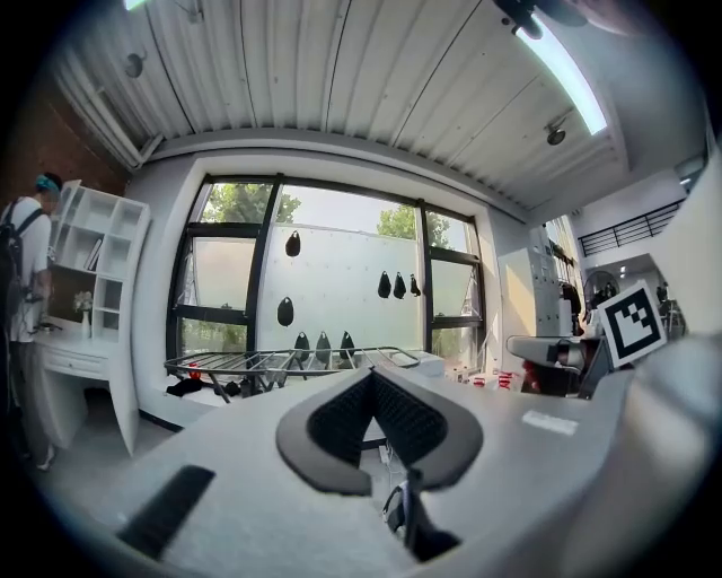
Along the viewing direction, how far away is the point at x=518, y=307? 1.48 m
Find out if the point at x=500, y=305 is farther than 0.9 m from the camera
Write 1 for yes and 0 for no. 1
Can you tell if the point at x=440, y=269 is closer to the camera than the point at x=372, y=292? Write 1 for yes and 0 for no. 0
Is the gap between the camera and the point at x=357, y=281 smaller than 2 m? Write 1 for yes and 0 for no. 1
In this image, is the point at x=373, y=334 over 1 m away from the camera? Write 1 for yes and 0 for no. 1
